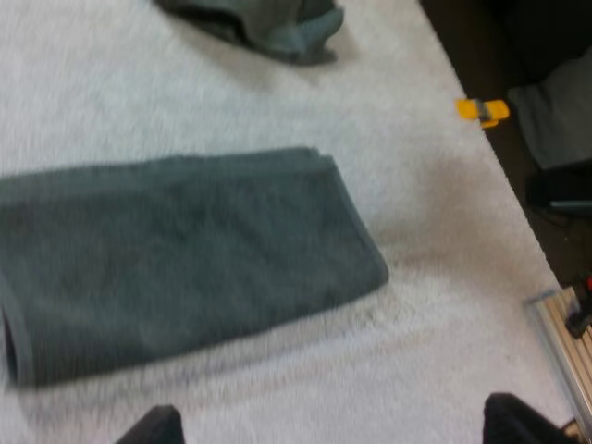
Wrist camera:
Operator: Roughly how far is the folded towel at <176, 260> from the crumpled towel at <258, 23> in the actual scene?
a. 0.316 meters
b. 0.545 meters
c. 0.183 meters
Robot: c
Operator: What distance separates the folded towel at <176, 260> from the camera?
a. 0.620 meters
b. 0.313 meters
Robot: b
Operator: How far does the camera sit from the crumpled towel at <258, 23>?
a. 0.393 meters
b. 1.158 meters
c. 0.675 meters
Robot: a
Operator: Is point <67, 203> further away from the camera than point <519, 347>?
a. Yes
b. No
Robot: b
Operator: Which of point <428, 376> and point <18, 160> is the camera farther from?
a. point <18, 160>
b. point <428, 376>
Robot: b
